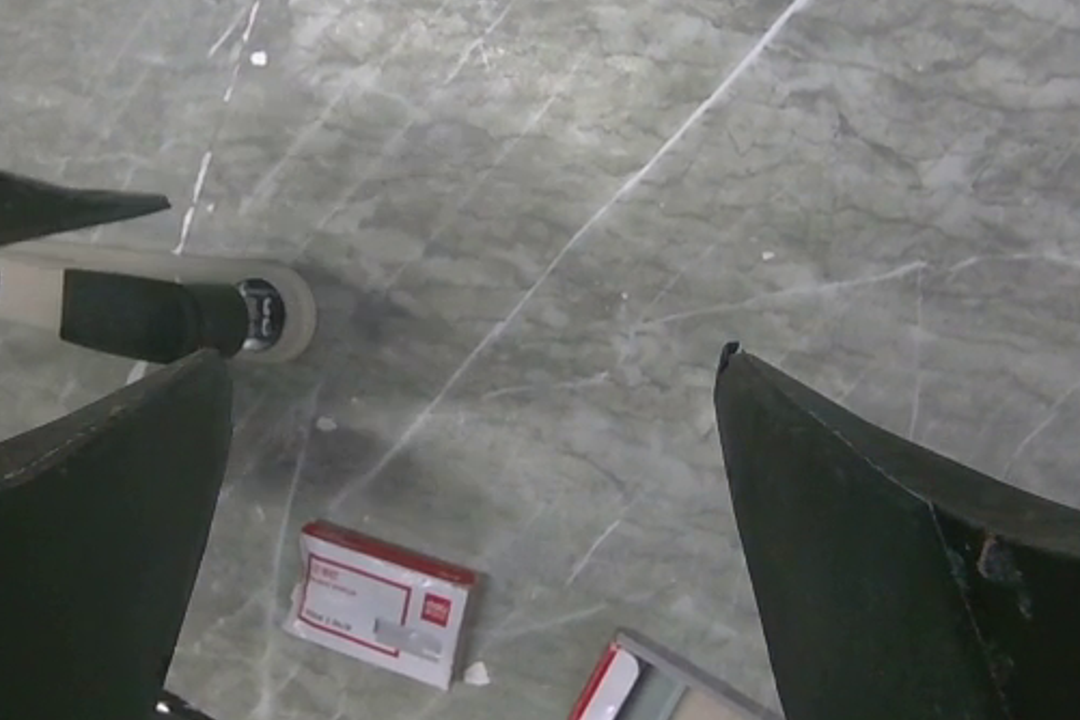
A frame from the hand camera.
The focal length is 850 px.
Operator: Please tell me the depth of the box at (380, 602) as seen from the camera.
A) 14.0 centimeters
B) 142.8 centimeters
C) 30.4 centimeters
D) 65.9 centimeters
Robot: C) 30.4 centimeters
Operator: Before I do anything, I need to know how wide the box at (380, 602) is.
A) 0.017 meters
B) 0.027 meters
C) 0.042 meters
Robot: C) 0.042 meters
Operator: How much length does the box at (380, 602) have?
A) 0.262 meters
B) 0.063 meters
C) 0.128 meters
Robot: B) 0.063 meters
